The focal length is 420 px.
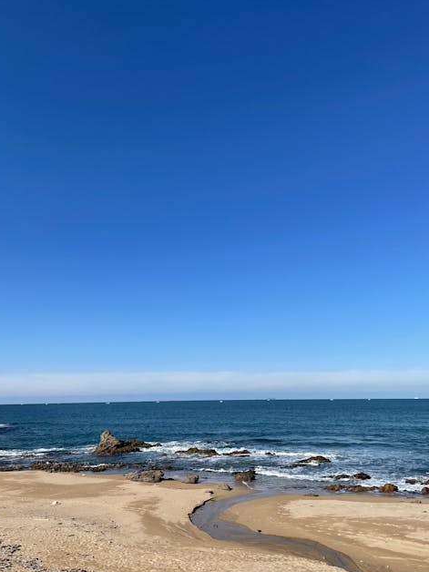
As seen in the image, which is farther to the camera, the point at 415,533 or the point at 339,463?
the point at 339,463

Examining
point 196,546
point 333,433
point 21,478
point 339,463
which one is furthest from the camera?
point 333,433

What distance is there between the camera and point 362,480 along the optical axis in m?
37.6

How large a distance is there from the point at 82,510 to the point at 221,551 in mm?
12408

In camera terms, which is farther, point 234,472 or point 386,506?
point 234,472

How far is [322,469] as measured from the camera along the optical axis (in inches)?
1704

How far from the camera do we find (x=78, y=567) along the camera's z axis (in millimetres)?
15596

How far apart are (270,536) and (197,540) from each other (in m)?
4.07

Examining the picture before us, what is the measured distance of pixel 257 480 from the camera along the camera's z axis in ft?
125

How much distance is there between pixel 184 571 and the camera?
51.7 feet

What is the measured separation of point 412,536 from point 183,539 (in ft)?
38.6

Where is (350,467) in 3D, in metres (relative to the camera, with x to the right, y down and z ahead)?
(14.30, 19.20, 44.06)

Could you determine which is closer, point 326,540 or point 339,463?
point 326,540

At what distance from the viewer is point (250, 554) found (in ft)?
60.4

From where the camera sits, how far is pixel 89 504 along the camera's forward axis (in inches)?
1142

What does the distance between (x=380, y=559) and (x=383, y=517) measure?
22.9ft

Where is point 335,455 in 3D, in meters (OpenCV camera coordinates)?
(15.02, 21.13, 51.89)

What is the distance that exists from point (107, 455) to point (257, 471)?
23.2 meters

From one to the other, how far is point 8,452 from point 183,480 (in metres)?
35.6

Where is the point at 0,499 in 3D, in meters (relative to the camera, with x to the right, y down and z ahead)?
(-15.23, 15.26, 30.10)

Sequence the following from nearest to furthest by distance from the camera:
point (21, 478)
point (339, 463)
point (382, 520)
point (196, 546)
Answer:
point (196, 546) < point (382, 520) < point (21, 478) < point (339, 463)

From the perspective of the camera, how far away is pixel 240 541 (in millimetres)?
21589

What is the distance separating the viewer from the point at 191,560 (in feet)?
55.8
